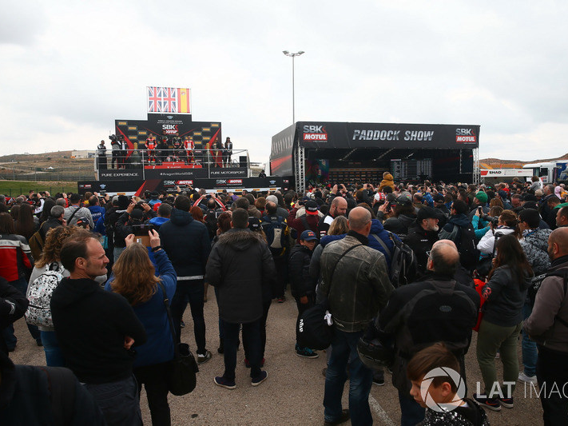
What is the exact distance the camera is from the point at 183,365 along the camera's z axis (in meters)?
2.80

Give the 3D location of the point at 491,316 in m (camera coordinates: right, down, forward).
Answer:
(1.86, 0.92, 3.24)

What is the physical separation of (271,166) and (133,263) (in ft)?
77.2

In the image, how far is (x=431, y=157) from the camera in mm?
24482

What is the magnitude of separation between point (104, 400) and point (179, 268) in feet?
7.37

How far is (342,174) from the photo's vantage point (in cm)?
2578

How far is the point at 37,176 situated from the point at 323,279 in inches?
1977

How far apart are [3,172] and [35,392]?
202 feet

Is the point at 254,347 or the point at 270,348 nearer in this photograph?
the point at 254,347

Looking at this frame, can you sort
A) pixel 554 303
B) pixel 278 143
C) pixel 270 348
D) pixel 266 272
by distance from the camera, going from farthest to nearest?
pixel 278 143 → pixel 270 348 → pixel 266 272 → pixel 554 303

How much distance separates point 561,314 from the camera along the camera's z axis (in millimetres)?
2596

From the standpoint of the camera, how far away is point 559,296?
257 centimetres

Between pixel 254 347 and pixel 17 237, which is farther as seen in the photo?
pixel 17 237

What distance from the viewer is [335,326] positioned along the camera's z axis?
314 cm

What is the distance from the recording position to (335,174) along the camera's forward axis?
25.7 metres

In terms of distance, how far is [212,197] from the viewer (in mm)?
8159

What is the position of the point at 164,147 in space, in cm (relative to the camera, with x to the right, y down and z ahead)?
(-619, -341, 1930)

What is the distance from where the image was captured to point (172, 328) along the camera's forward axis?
2806mm

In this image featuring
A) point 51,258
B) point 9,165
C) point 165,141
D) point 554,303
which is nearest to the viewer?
point 554,303

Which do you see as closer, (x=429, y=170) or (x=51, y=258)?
(x=51, y=258)

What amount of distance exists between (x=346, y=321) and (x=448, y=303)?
0.92m

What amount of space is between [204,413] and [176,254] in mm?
1732

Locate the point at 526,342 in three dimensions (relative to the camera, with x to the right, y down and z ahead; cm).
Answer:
(254, 136, 377)
